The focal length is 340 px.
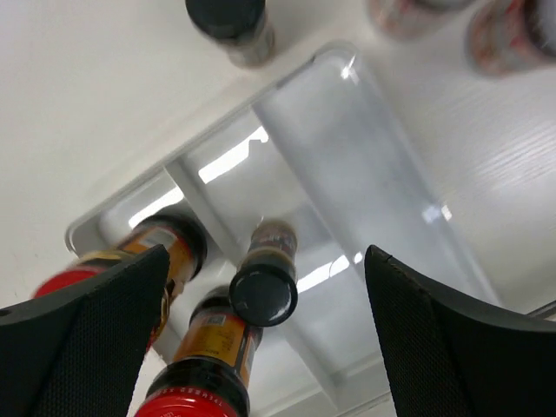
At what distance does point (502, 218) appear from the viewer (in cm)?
28.5

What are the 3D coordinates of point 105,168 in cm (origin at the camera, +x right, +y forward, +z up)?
(-14.9, 29.3, 3.7)

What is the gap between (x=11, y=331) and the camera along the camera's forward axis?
0.062 metres

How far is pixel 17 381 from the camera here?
0.064 m

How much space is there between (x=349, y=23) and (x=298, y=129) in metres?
0.086

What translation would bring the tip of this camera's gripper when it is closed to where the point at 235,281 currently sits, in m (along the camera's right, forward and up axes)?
(-0.018, 0.045, -0.023)

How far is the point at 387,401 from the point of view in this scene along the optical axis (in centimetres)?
33.3

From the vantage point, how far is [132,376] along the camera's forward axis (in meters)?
0.112

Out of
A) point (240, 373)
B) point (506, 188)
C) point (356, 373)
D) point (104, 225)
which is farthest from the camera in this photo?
point (356, 373)

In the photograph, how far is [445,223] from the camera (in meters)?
0.284

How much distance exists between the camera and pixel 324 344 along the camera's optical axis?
0.320m

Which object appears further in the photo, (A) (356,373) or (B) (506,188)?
(A) (356,373)

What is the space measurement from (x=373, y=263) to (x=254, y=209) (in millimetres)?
170

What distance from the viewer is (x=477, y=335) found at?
6.3 cm

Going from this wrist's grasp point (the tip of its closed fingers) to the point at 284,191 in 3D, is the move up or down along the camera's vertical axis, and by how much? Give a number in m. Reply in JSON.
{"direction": "up", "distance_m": 0.033}

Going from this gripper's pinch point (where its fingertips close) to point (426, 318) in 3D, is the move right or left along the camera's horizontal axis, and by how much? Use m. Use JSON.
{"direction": "right", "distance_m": 0.043}

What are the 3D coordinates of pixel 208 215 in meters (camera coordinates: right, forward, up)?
(-0.060, 0.293, -0.004)

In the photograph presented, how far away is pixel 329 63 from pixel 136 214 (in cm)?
20.3

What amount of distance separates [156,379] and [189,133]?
0.183 meters

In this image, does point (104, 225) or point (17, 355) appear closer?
point (17, 355)

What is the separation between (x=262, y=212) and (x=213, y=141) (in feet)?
0.235

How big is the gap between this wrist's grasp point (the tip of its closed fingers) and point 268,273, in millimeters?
43

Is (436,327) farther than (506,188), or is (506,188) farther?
(506,188)

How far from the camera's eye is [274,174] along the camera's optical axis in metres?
0.282

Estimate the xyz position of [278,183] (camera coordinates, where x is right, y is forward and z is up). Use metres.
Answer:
(0.000, 0.284, 0.023)

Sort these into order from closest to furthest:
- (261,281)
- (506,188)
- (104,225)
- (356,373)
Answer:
(261,281) < (506,188) < (104,225) < (356,373)

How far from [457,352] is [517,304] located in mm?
299
